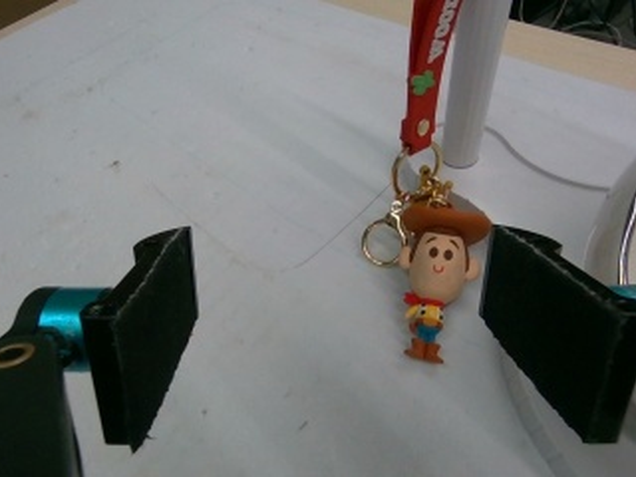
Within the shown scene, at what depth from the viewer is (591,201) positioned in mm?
217

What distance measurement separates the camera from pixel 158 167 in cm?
28.6

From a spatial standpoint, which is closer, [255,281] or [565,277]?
[565,277]

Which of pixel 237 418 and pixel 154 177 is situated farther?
pixel 154 177

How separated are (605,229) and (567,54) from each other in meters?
0.26

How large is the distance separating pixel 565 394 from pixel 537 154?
0.20 m

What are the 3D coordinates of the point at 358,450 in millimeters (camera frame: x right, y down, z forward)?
(16, 84, 171)

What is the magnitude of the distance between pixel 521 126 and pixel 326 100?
0.13 m

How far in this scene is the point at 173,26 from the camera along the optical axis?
41.0cm

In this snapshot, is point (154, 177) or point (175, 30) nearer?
point (154, 177)

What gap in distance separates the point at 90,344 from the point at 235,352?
139mm

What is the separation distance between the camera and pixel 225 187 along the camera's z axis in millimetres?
267

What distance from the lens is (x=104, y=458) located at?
178 millimetres

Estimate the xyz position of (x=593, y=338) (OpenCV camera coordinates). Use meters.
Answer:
(0.046, 0.017, 0.074)

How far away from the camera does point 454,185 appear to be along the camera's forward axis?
0.23m

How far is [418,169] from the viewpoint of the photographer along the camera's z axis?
0.23 metres

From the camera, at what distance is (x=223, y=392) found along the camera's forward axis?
0.623 feet
